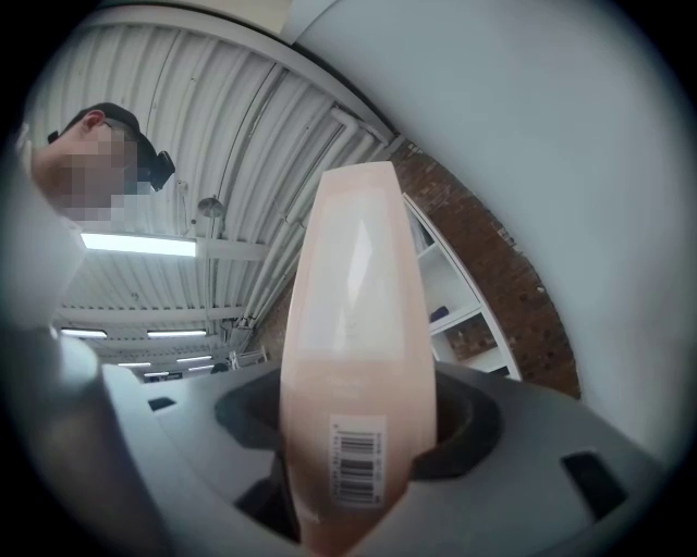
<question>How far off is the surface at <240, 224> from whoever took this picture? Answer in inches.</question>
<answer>Approx. 63.6in.</answer>
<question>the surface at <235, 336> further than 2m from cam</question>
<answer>Yes.</answer>
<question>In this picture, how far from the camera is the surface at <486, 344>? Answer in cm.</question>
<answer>Approx. 70.8cm.</answer>
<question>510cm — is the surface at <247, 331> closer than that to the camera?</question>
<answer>Yes.</answer>
